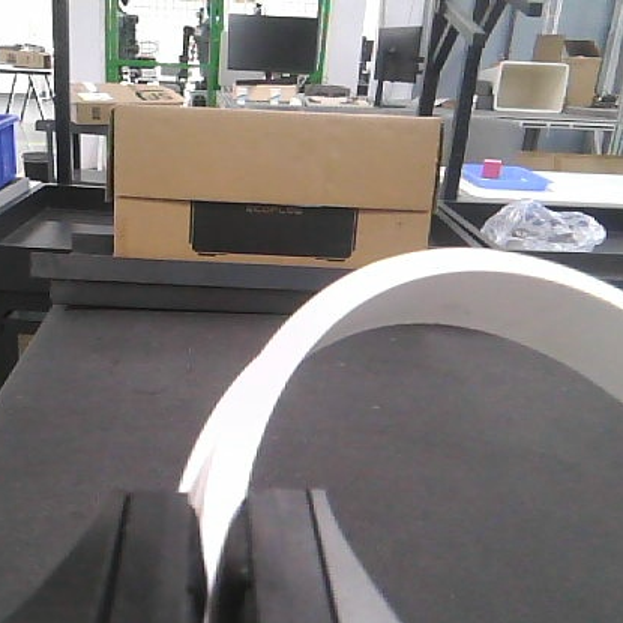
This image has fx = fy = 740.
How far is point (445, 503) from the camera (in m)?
0.674
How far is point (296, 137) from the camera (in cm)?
104.9
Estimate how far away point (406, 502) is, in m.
0.675
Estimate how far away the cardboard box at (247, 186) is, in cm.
104.9
